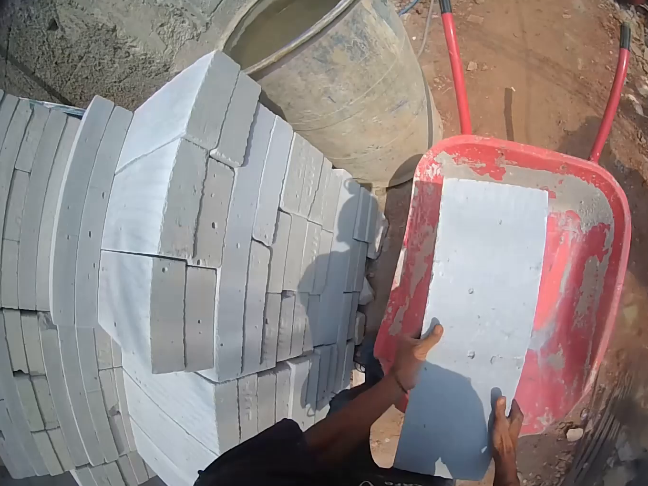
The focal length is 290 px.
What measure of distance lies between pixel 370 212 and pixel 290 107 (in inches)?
22.13

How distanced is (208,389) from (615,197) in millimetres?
1092

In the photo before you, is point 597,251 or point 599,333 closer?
point 599,333

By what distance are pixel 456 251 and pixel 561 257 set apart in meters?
0.53

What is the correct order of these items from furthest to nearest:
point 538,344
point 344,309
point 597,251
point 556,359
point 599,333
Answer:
point 344,309, point 538,344, point 556,359, point 597,251, point 599,333

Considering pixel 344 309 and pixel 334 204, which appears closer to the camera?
pixel 334 204

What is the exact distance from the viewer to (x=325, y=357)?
951 millimetres

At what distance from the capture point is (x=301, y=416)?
817 mm

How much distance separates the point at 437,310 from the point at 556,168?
0.53 m

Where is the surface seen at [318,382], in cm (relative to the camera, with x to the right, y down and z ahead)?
(-3.4, 46.6, 90.9)

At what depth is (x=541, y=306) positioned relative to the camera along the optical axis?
2.284ft

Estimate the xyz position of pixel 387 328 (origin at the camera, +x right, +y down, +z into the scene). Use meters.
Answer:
(0.168, 0.234, 0.761)

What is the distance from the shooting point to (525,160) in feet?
1.98

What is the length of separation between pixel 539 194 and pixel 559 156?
0.962ft

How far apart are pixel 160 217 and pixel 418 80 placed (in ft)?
2.92

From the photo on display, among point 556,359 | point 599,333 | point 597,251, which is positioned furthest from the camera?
point 556,359

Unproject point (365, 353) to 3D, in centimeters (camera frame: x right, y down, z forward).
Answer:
(17.1, 48.6, 121.4)

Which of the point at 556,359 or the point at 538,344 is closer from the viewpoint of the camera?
the point at 556,359

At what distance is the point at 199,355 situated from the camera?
1.617 ft

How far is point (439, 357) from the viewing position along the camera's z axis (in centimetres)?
45.5

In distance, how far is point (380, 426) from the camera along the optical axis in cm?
113.9

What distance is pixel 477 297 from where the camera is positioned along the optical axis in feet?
1.43

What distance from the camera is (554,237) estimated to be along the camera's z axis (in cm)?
67.3
